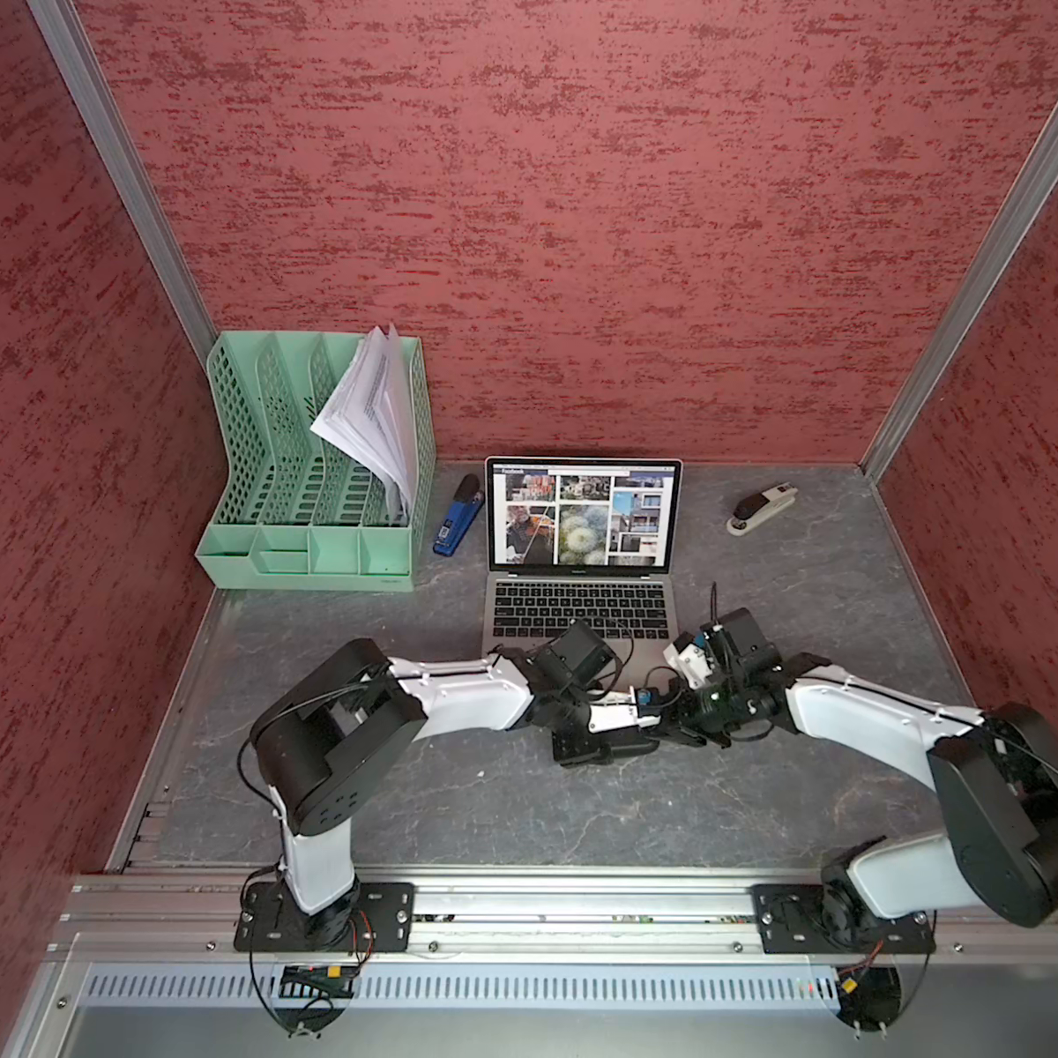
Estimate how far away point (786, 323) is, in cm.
102.9
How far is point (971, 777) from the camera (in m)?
0.451
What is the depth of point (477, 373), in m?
1.110
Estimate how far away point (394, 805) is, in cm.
84.0
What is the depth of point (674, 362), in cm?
108.9
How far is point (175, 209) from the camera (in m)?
0.895
